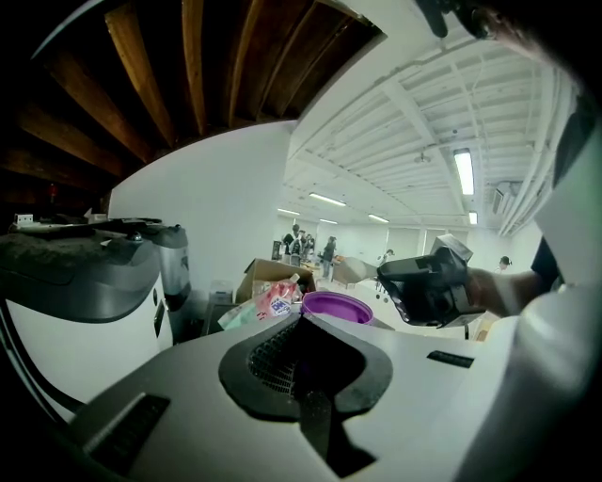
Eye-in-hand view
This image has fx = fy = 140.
[request] Along the viewing direction, how far away is the open cardboard box seen at (263,273) in feet?
[reply] 4 feet from the camera.
[request] How far into the scene is the point at (372,243), counting from the camera in feet?
[reply] About 18 feet from the camera.
[request] dist the purple tub seen at (336,306) to the open cardboard box seen at (263,273) in feet?
[reply] They're about 3 feet apart.
